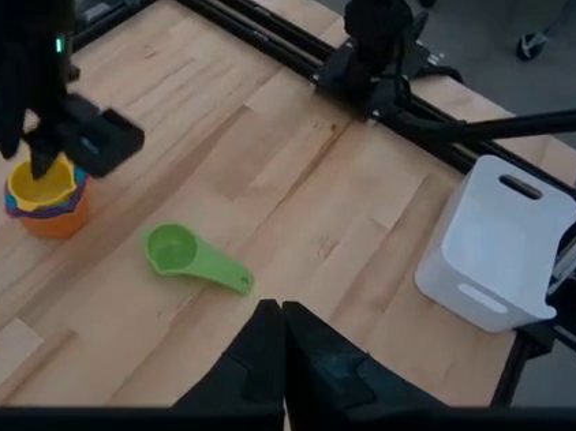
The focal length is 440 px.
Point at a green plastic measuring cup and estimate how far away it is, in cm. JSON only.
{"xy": [180, 253], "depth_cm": 50.5}
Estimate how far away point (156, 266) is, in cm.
48.3
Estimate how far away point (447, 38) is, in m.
2.282
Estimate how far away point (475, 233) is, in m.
0.522
